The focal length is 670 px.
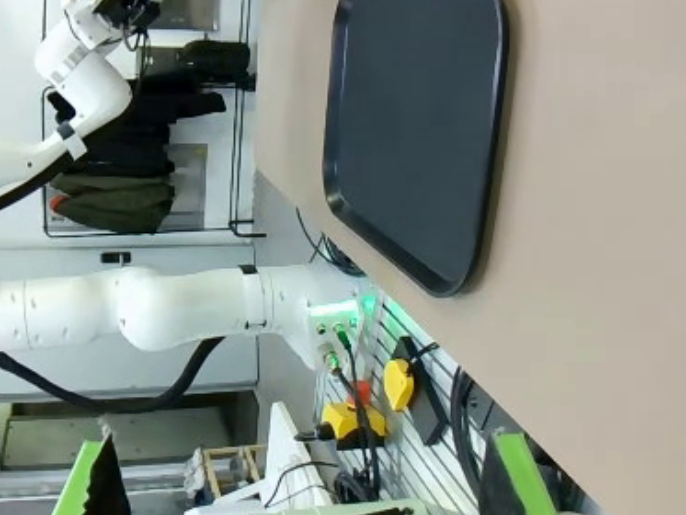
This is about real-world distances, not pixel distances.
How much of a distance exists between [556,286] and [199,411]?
5263 millimetres

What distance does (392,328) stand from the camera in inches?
38.18

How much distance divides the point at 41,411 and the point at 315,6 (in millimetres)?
5166

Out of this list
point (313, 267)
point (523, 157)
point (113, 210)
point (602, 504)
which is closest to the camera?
point (602, 504)

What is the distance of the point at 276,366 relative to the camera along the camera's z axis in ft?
13.96

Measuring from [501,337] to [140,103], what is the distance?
3.76 meters

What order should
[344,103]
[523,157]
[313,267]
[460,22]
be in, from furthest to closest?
[313,267], [344,103], [460,22], [523,157]

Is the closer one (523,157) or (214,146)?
(523,157)

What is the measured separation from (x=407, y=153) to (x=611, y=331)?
11.46 inches

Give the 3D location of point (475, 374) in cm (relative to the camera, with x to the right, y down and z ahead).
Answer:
(10.4, 9.0, 50.9)

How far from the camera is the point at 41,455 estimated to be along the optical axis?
4.86 meters

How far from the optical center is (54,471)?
480.2 centimetres

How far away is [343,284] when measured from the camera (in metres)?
1.05

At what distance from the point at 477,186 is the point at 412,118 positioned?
0.454ft

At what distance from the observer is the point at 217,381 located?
4.73m

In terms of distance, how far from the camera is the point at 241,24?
4213mm

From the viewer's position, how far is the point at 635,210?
1.147ft

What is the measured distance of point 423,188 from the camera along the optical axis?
0.58 m

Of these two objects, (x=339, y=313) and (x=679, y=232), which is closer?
(x=679, y=232)

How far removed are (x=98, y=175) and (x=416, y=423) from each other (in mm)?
3472

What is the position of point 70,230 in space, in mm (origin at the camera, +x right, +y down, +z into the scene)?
(-1799, -180, 4167)

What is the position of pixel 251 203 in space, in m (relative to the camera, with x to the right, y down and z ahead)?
(-0.631, -0.375, 4.560)

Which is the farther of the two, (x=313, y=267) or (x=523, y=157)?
(x=313, y=267)
